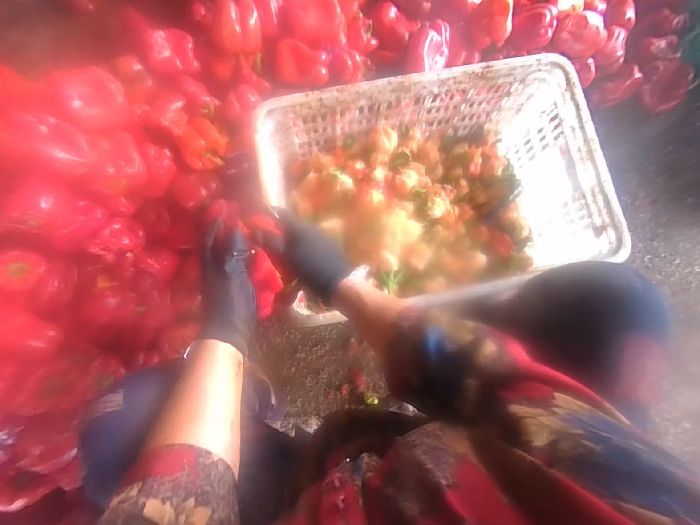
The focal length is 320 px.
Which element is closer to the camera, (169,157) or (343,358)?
(169,157)

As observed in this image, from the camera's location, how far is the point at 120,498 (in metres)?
0.230

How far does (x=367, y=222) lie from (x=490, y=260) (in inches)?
10.38

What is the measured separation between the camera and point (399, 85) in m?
0.508

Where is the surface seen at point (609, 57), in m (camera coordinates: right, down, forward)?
(0.607, -0.479, 0.749)

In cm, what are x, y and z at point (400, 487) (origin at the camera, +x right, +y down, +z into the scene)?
(3.0, 13.2, 18.7)

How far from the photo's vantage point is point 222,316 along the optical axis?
1.126ft

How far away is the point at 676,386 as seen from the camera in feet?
2.526

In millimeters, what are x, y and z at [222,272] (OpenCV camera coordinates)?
(-145, 11, 366)

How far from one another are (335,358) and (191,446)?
0.467m

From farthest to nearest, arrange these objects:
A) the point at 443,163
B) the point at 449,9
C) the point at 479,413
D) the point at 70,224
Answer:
the point at 449,9
the point at 443,163
the point at 70,224
the point at 479,413

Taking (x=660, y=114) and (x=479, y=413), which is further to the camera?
(x=660, y=114)

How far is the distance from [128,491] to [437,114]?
2.176 feet

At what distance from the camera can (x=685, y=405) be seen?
0.760 m

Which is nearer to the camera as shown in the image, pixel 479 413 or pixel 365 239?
pixel 479 413

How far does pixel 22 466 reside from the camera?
52.3 centimetres

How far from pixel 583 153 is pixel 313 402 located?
2.235ft

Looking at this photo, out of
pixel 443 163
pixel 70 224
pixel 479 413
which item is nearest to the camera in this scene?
pixel 479 413

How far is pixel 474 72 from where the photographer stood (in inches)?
20.17

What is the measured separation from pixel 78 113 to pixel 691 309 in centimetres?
130.2

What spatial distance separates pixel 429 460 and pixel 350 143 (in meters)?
0.546

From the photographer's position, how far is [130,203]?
0.611 meters

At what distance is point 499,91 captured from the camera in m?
0.567
